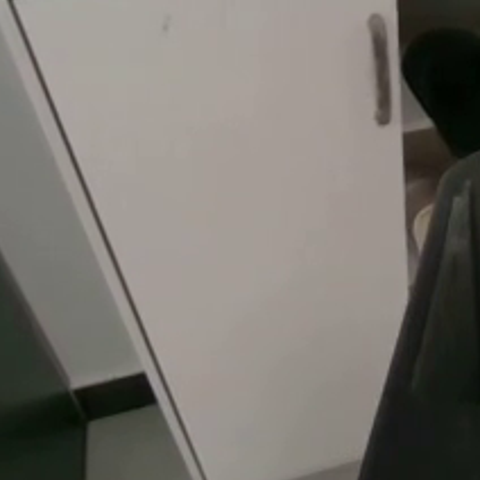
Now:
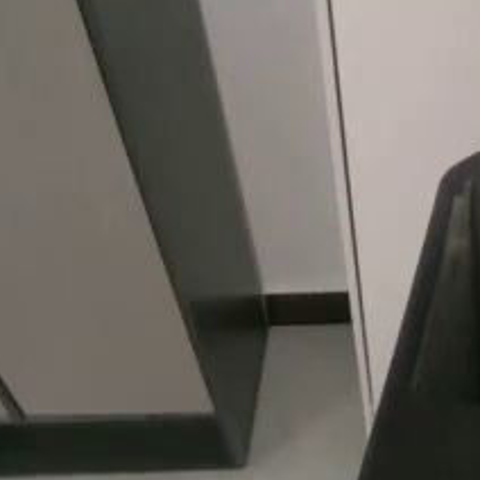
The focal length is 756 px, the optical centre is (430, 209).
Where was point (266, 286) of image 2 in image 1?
[72, 380]
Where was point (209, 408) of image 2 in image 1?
out of view
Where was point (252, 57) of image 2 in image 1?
out of view
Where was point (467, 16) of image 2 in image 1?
[214, 77]
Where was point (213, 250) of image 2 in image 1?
out of view
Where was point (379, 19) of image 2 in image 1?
[109, 94]
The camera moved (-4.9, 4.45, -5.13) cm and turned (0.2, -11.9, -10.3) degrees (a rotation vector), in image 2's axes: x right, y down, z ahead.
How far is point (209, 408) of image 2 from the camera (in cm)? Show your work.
In image 1: out of view, so can't triangulate
Depth by eye ≈ 90.8 cm
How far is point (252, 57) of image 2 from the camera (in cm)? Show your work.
In image 1: out of view, so can't triangulate
Depth by eye ≈ 89.6 cm
